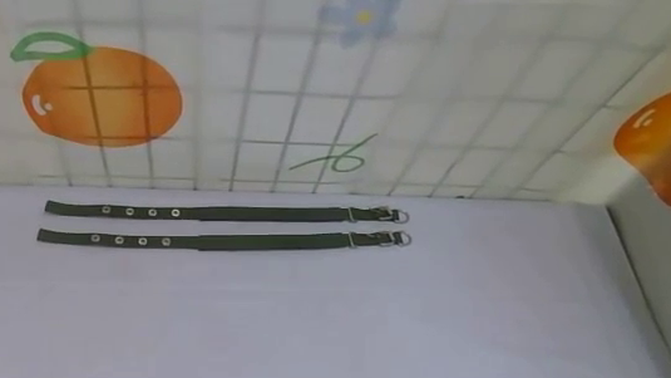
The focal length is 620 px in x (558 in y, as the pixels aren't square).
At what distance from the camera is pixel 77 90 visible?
0.579 m

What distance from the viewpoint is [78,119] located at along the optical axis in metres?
0.620

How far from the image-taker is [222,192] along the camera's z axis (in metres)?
0.766

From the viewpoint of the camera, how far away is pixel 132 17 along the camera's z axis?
517mm

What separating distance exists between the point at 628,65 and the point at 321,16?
29.6 cm

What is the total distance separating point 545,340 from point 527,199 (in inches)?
8.60

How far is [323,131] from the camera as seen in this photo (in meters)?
0.681

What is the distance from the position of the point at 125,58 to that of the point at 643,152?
1.928ft

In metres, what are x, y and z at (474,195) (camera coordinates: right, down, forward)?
(0.169, 0.011, 0.825)

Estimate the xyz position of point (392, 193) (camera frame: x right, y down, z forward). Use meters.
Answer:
(0.069, 0.008, 0.810)

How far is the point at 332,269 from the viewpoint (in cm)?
71.7

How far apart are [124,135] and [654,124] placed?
582 millimetres

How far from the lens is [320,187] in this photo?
78.9cm

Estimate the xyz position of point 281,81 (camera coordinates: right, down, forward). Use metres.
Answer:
(-0.053, -0.114, 0.603)

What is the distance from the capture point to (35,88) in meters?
0.563

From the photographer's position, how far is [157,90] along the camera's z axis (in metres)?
0.599
